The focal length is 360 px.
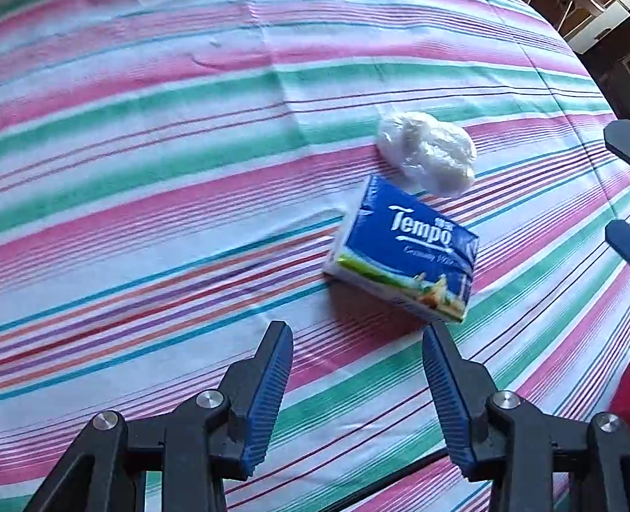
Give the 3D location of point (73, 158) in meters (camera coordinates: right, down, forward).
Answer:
(-0.129, -0.048, 0.155)

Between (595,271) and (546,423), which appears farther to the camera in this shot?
(595,271)

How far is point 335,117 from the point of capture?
21.3cm

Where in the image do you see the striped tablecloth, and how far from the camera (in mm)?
[130, 153], 167 mm

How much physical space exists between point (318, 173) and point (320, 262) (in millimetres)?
50

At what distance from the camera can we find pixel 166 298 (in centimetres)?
15.5

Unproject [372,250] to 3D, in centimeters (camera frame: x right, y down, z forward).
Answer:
(2.6, -0.2, 16.4)

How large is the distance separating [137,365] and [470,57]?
14.01 inches

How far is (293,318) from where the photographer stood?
17.1 centimetres

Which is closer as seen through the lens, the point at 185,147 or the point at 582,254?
the point at 185,147

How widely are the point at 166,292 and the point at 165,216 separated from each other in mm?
37

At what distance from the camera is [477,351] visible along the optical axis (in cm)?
19.3

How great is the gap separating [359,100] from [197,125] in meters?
0.107

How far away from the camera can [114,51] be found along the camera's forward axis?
175 mm

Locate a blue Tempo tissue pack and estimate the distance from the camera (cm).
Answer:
(405, 259), 16.8 cm

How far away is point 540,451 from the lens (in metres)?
0.054

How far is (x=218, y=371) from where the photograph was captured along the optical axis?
15.4 centimetres

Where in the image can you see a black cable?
(335, 508)

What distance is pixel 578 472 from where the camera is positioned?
0.056 meters

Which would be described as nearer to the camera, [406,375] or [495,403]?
[495,403]
